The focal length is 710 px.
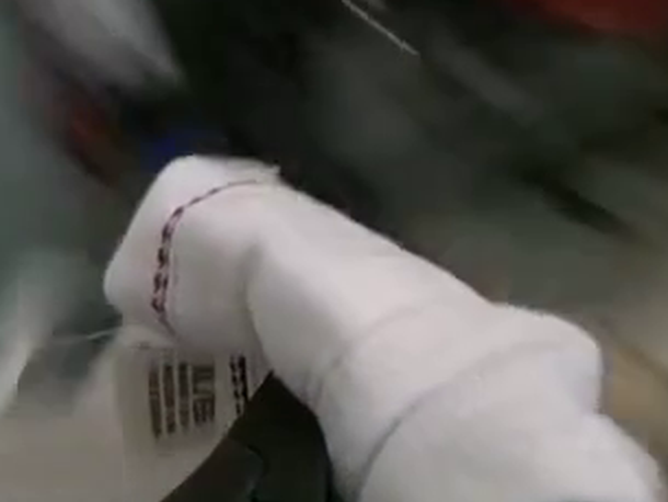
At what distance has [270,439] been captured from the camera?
0.07 metres

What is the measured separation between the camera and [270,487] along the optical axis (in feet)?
0.20

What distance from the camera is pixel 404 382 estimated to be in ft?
0.24

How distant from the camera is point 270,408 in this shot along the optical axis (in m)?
0.08

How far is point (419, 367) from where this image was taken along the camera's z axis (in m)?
0.08
